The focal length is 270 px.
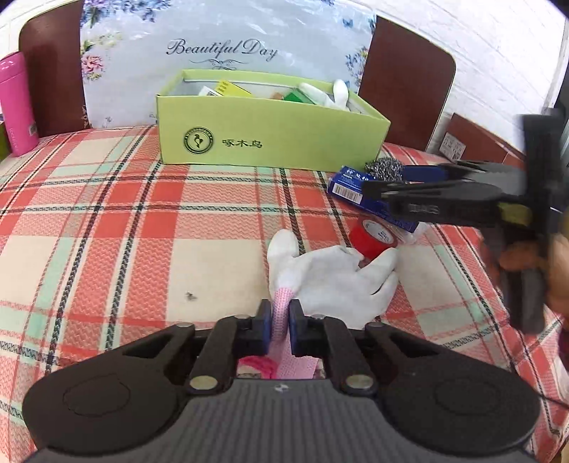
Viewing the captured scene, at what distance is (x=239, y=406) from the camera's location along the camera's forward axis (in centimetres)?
5.2

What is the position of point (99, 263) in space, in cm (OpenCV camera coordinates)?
(-15.3, 1.9, 18.6)

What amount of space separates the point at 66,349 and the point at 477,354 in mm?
349

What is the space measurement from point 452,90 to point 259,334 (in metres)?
0.633

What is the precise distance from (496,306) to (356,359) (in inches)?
11.41

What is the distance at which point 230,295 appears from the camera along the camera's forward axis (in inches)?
7.61

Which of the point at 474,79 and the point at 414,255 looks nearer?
the point at 414,255

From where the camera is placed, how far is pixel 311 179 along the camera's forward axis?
31.9 cm

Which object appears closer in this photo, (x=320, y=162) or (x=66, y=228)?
(x=66, y=228)

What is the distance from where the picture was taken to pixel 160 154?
1.001ft

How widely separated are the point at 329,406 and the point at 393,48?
51.5 centimetres

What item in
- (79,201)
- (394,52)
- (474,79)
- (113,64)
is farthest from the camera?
(474,79)

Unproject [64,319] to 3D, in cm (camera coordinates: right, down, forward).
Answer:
(-16.4, 6.0, 14.4)

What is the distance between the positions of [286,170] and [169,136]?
5.84 inches

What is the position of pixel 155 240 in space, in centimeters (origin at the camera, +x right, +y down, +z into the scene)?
(-11.0, 0.0, 21.4)

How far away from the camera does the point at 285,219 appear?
26.1 cm

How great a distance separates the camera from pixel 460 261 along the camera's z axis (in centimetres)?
27.3

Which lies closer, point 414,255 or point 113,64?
point 414,255

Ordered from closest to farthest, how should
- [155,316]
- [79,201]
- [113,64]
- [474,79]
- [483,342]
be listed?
[155,316] < [483,342] < [79,201] < [113,64] < [474,79]

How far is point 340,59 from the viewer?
35.7cm

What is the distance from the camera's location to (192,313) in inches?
6.95

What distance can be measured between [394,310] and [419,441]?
0.186 metres

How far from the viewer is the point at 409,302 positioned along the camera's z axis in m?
0.217
